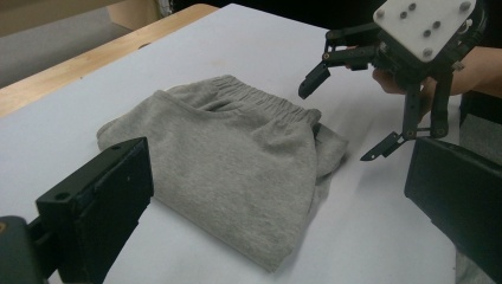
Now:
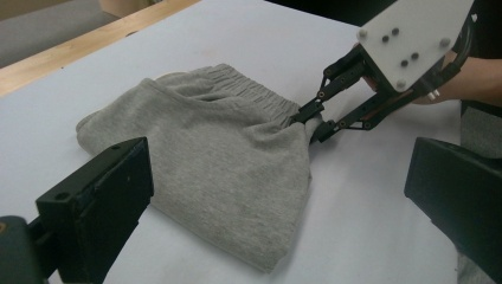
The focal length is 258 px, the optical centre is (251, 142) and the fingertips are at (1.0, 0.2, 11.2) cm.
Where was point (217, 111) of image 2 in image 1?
[224, 120]
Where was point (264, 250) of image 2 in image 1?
[271, 247]
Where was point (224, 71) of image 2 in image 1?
[226, 79]
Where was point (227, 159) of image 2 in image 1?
[237, 163]
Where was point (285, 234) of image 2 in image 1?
[291, 234]
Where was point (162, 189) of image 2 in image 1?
[178, 191]
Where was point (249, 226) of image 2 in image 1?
[257, 225]
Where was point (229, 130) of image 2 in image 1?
[237, 136]
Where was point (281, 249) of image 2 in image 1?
[286, 247]
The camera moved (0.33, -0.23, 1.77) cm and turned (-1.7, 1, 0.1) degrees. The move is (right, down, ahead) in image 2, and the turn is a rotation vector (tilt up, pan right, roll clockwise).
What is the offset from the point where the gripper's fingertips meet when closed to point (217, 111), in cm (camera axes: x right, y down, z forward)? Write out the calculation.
Match in image 1: (224, 120)
Lens distortion: small
With the camera's turn undone = (224, 120) rotated by (1.7, -1, -0.1) degrees = (219, 112)
Shift in x = 219 − 217 = 2 px, too small to triangulate
Depth by eye ≈ 26.6 cm
Right of the camera = (x − centre x) × depth ÷ focal length = (217 − 251) × 26.6 ÷ 258 = -3.5 cm
Down from the camera = (y − centre y) × depth ÷ focal length = (111 − 142) × 26.6 ÷ 258 = -3.2 cm
From the fingertips = (right, down, depth) − fingertips = (-3.5, -3.2, 26.6) − (1.0, 0.2, 11.2) = (-4.5, -3.4, 15.4) cm
Between the fingers? no
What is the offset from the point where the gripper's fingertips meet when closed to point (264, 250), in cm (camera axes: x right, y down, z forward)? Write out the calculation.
Match in image 1: (271, 247)
Lens distortion: small
With the camera's turn undone = (271, 247) rotated by (1.7, -1, -0.1) degrees = (266, 238)
Shift in y = 238 − 250 = -12 px
Pixels from centre = 238 − 142 = 96 px
Depth = (focal length × move down − pixels from centre × move ahead) ÷ shift = (258 × (-0.23) − 96 × 1.77) ÷ (-12) = (-59.34 − 169.92) ÷ (-12) = -229.26 ÷ (-12) = 19.1 cm
Right of the camera = (x − centre x) × depth ÷ focal length = (264 − 251) × 19.1 ÷ 258 = 1.0 cm
Down from the camera = (y − centre y) × depth ÷ focal length = (250 − 142) × 19.1 ÷ 258 = 8.0 cm
From the fingertips = (right, down, depth) − fingertips = (1.0, 8.0, 19.1) − (1.0, 0.2, 11.2) = (0.0, 7.8, 7.9) cm
Between the fingers? no
